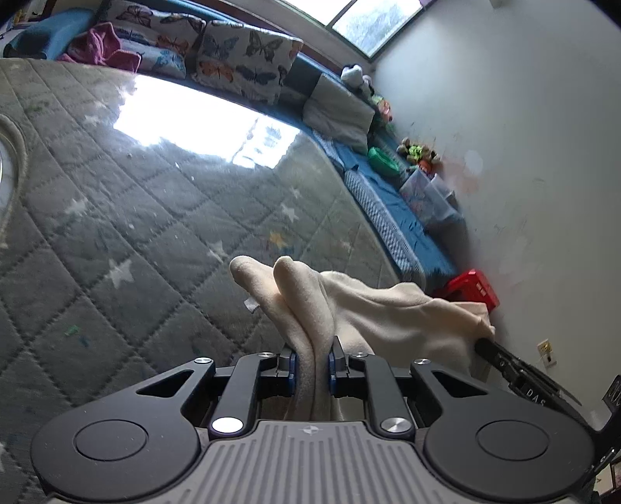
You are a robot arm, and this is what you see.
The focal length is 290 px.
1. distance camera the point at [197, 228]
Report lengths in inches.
9.4 in
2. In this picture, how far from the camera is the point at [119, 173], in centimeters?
21.1 cm
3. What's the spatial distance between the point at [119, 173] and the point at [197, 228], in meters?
0.097 m
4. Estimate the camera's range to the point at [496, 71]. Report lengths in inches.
60.4 in
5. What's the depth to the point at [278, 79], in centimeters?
151.2 cm
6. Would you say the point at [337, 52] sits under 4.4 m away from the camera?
yes
